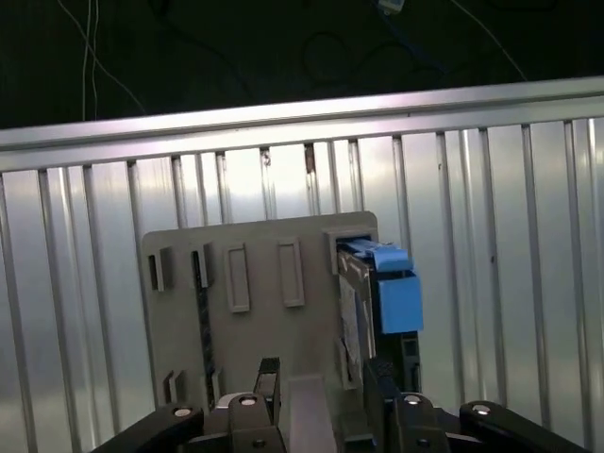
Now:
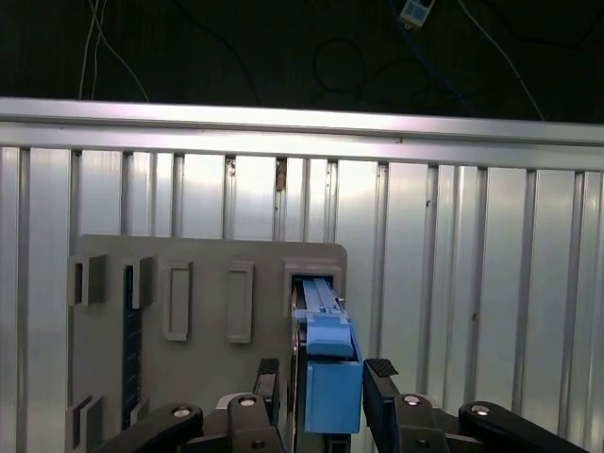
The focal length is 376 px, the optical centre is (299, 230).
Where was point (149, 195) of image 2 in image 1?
[198, 191]
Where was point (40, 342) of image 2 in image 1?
[121, 330]
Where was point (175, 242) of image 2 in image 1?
[229, 227]
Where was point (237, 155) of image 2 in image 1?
[270, 146]
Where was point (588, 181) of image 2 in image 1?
[576, 128]
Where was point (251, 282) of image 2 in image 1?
[298, 253]
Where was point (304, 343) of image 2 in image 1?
[373, 267]
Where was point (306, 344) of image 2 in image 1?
[375, 266]
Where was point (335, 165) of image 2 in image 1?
[355, 144]
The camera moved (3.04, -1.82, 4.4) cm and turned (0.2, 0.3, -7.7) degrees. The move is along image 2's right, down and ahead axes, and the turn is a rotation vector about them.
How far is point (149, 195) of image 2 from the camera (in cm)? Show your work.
Match in image 1: (198, 191)
Lens distortion: small
Corrected for the turn = (198, 191) rotated by (-0.2, -0.3, 7.7) degrees = (202, 179)
Shift in x = 202 - 149 = 53 px
Pixels from centre = 202 - 299 = -97 px
Depth = (focal length · move right - pixels from centre · move ahead) / shift = (376 · 3.04 - (-97) · 4.4) / 53 = (1143.04 - (-426.8)) / 53 = 1569.84 / 53 = 29.6 cm
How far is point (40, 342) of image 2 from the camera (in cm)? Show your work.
Match in image 1: (121, 330)
Lens distortion: small
Corrected for the turn = (121, 330) rotated by (-0.2, -0.3, 7.7) degrees = (107, 307)
Shift in x = 107 - 40 = 67 px
Pixels from centre = 107 - 299 = -192 px
Depth = (focal length · move right - pixels from centre · move ahead) / shift = (376 · 3.04 - (-192) · 4.4) / 67 = (1143.04 - (-844.8)) / 67 = 1987.84 / 67 = 29.7 cm
